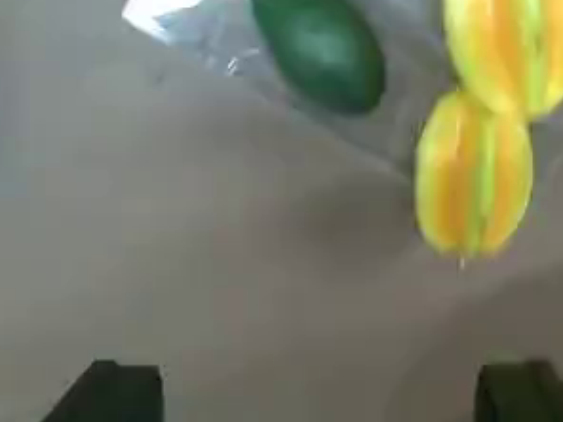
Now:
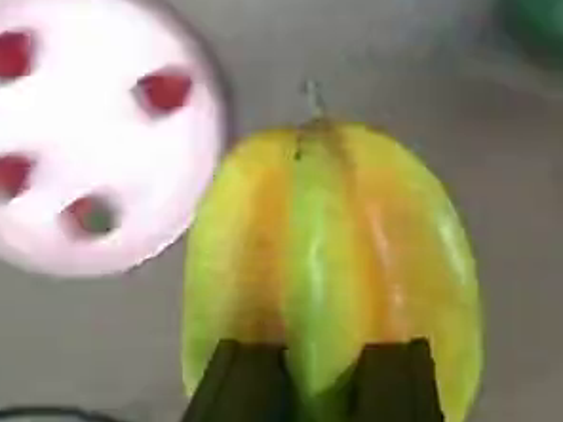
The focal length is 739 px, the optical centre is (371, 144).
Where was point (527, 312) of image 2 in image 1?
[260, 354]
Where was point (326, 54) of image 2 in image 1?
[76, 43]
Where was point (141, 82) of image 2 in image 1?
out of view
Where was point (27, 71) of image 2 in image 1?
out of view
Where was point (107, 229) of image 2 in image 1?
out of view
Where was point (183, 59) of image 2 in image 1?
out of view
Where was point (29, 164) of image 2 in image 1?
out of view
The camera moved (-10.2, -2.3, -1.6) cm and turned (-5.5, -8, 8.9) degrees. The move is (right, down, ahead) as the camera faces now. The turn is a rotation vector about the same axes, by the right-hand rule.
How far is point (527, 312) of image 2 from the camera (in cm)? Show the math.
In image 1: (260, 354)
Lens distortion: small
Corrected for the turn = (260, 354) rotated by (5.5, 8, -8.9) degrees = (392, 284)
Parallax in x = 392 - 527 = -135 px
Pixels from centre = 392 - 371 = 21 px
Depth = (focal length · move right - pixels from centre · move ahead) / parallax = (739 · (-10.2) - 21 · (-1.6)) / (-135) = (-7537.8 - (-33.6)) / (-135) = -7504.2 / (-135) = 55.6 cm
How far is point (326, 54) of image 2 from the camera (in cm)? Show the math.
In image 1: (76, 43)
Lens distortion: small
Corrected for the turn = (76, 43) rotated by (5.5, 8, -8.9) degrees = (170, 14)
Parallax in x = 170 - 326 = -156 px
Pixels from centre = 170 - 371 = -201 px
Depth = (focal length · move right - pixels from centre · move ahead) / parallax = (739 · (-10.2) - (-201) · (-1.6)) / (-156) = (-7537.8 - 321.6) / (-156) = -7859.4 / (-156) = 50.4 cm
